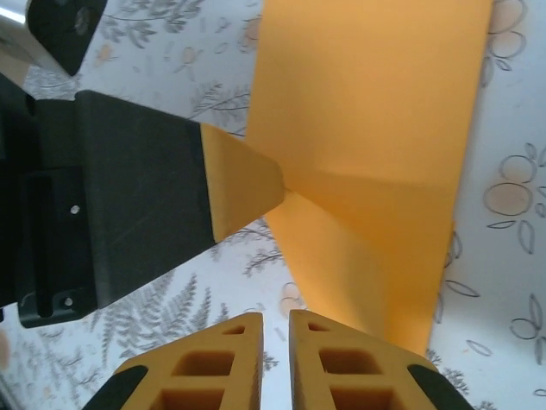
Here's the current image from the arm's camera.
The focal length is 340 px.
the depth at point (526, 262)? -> Measured from the camera, point (526, 262) is 0.107 metres away.
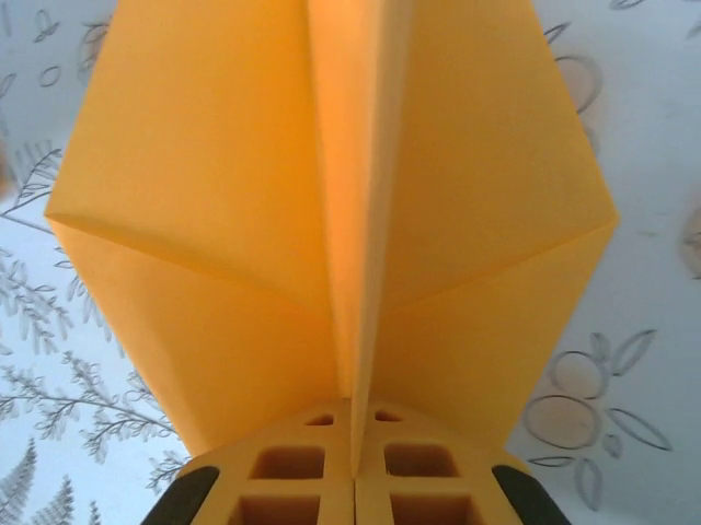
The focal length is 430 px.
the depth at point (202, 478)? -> Measured from the camera, point (202, 478) is 0.061 metres away.
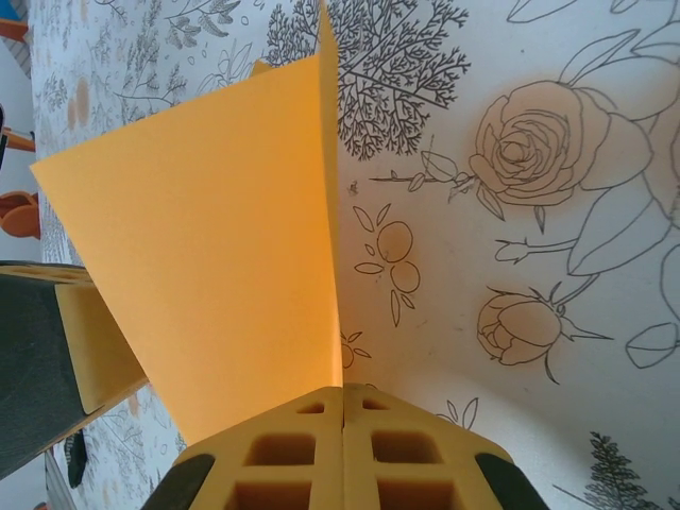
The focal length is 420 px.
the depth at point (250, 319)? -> Measured from the camera, point (250, 319) is 0.102 metres away.
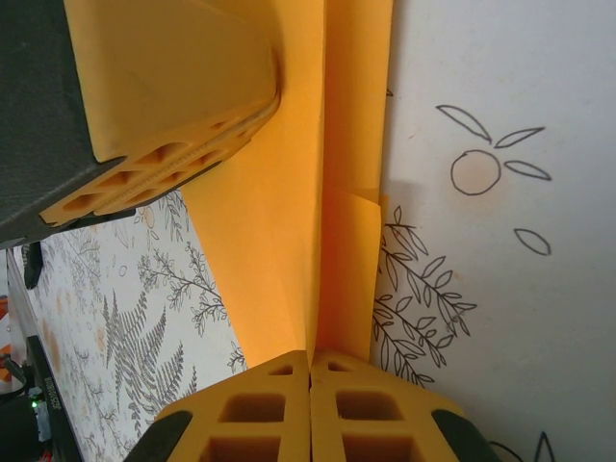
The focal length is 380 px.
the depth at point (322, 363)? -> Measured from the camera, point (322, 363) is 0.082 metres away.
